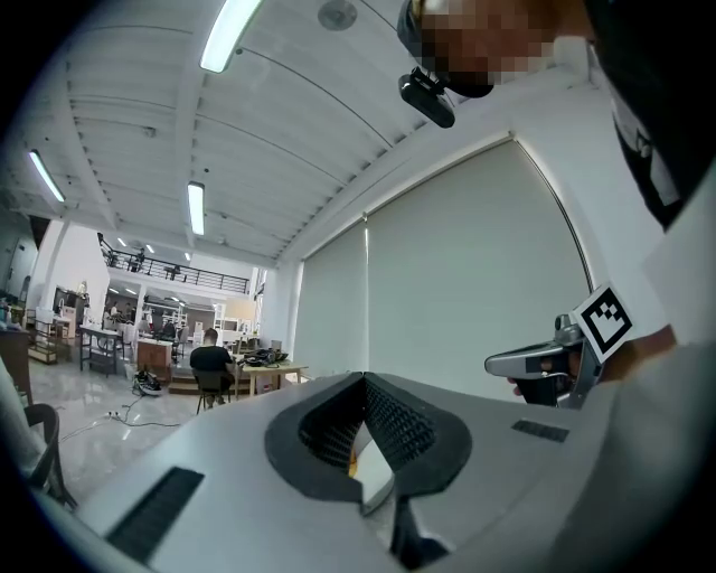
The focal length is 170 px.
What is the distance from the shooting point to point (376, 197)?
171.7cm

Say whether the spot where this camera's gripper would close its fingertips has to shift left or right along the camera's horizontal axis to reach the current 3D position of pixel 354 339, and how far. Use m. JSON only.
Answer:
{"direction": "left", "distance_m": 0.081}

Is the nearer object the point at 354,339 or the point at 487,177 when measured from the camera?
the point at 487,177

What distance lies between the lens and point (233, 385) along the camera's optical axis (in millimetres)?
2264

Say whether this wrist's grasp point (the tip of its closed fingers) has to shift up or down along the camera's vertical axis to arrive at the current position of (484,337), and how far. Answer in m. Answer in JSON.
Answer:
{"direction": "down", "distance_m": 0.268}

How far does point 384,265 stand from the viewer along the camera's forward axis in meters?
1.655

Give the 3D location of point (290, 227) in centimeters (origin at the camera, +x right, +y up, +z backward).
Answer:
(-119.3, 101.1, -265.7)

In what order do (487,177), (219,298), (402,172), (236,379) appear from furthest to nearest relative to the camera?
1. (219,298)
2. (236,379)
3. (402,172)
4. (487,177)

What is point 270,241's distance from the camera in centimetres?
300.4

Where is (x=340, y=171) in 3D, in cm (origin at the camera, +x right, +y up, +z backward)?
(-22.9, 131.1, -169.4)

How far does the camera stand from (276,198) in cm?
198.8

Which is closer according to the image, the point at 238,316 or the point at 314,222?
the point at 314,222

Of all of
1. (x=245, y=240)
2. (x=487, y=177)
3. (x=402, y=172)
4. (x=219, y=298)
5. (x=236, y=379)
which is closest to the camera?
(x=487, y=177)

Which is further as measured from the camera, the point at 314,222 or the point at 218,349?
the point at 314,222

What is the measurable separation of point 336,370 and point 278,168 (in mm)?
2446

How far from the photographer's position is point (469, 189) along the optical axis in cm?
112.4

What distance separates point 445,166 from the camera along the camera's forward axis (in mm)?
1250

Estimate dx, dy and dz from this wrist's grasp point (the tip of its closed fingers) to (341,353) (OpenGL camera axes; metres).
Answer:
(-0.230, -0.711, -1.775)

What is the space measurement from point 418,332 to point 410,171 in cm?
148.2

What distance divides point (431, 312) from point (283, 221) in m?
2.495

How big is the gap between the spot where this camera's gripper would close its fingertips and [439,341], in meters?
1.221

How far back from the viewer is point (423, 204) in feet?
4.684

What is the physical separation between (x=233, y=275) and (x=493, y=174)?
648.8cm

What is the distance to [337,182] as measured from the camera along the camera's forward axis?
6.047ft

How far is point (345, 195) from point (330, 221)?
45.3cm

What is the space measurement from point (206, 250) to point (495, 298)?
14.697 ft

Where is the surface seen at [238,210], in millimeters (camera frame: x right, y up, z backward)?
(-1832, 1151, -2096)
